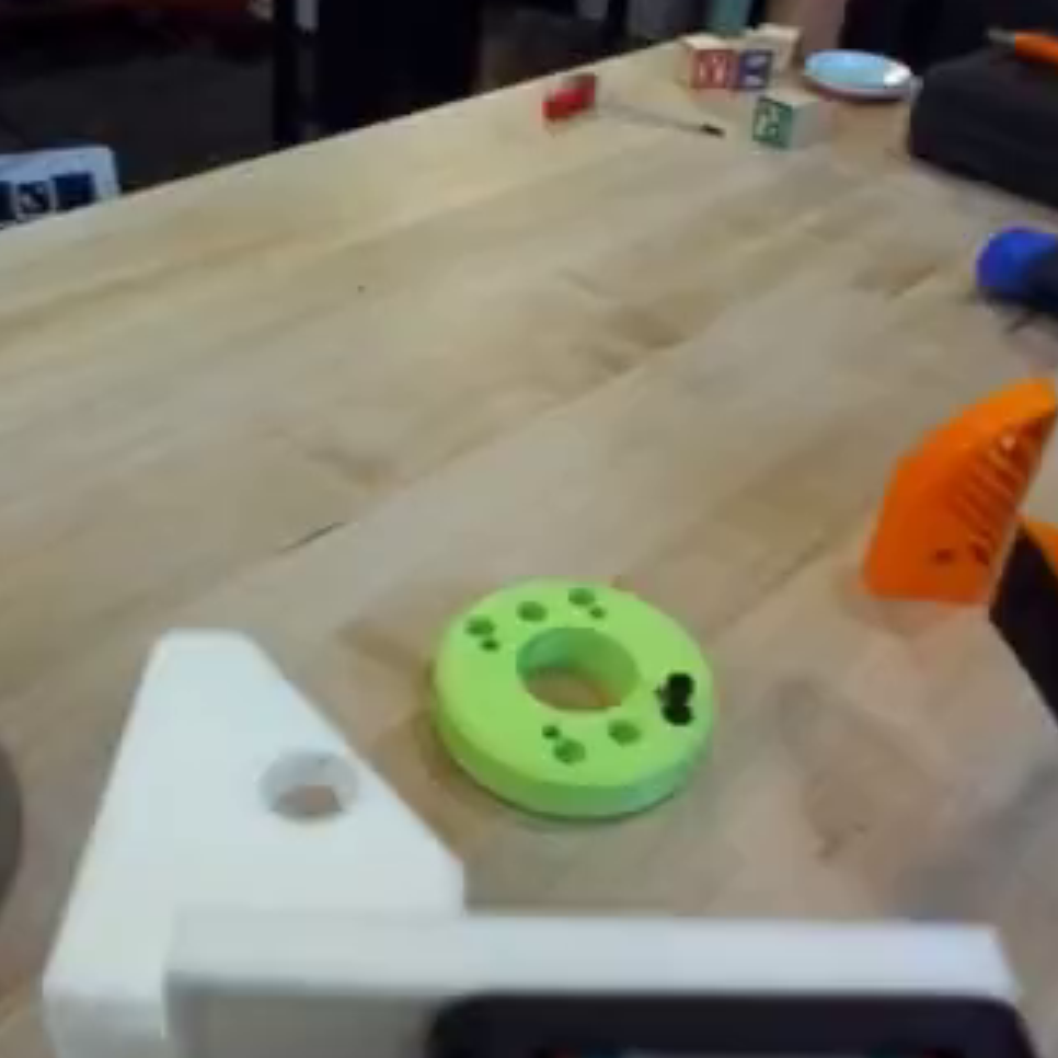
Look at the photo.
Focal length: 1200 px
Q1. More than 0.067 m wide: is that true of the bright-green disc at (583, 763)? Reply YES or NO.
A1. YES

